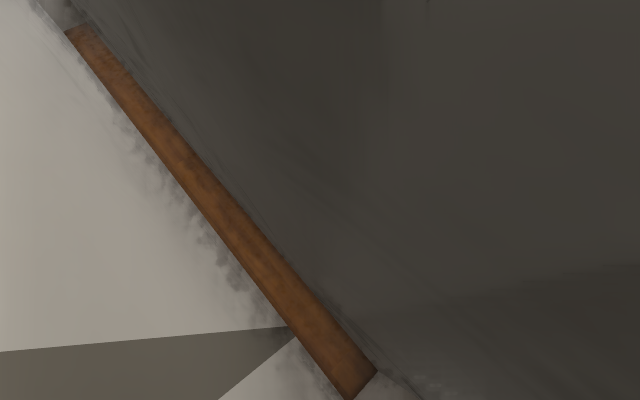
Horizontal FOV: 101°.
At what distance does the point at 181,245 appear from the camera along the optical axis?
1.307 feet

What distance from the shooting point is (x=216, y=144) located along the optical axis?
0.62 meters

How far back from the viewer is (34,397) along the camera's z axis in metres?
0.08

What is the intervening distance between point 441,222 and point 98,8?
3.616ft

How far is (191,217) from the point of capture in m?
0.77

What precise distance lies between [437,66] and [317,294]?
1.00 m

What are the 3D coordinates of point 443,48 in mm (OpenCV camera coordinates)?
(40, -49, 86)

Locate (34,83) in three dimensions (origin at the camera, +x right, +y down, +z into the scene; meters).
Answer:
(-0.338, -0.138, 0.315)

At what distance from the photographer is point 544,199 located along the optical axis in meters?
0.09

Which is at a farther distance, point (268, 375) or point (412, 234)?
point (268, 375)

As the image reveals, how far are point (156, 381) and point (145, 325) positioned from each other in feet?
0.13

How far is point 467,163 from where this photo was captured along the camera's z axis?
0.349ft

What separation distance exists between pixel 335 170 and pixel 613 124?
0.15m

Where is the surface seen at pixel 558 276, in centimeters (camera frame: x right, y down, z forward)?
(9.5, 3.1, 10.6)

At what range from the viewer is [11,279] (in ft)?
0.33

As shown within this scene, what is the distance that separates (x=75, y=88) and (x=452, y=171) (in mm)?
759

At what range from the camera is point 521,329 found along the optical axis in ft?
0.48

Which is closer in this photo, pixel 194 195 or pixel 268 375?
pixel 268 375

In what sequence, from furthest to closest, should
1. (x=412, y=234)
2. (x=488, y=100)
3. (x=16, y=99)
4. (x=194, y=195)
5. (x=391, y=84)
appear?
(x=194, y=195)
(x=16, y=99)
(x=412, y=234)
(x=391, y=84)
(x=488, y=100)

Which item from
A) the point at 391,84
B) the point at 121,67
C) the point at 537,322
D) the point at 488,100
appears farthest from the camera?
the point at 121,67

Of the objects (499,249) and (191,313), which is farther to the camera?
(191,313)

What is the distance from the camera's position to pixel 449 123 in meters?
0.10

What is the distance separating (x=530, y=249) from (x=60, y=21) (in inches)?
105.91
